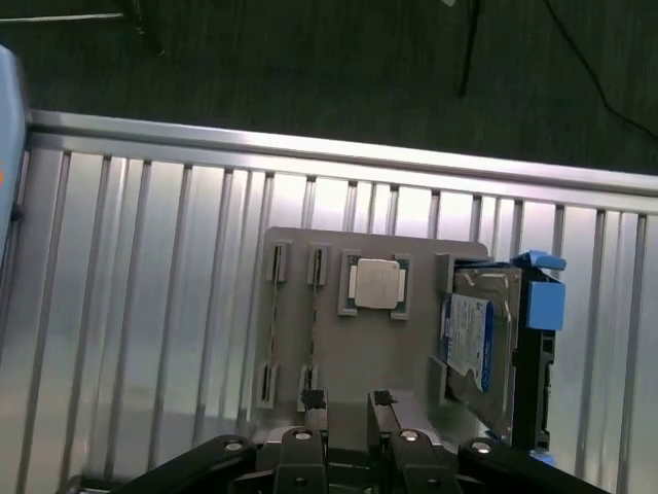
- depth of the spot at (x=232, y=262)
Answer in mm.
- roughly 386 millimetres
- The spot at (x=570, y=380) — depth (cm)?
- roughly 37.9 centimetres
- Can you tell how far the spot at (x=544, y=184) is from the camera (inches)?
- roughly 15.3 inches
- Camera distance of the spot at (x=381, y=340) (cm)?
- roughly 37.1 centimetres
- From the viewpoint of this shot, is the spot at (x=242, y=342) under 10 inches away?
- no
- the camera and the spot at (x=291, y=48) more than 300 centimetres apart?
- no
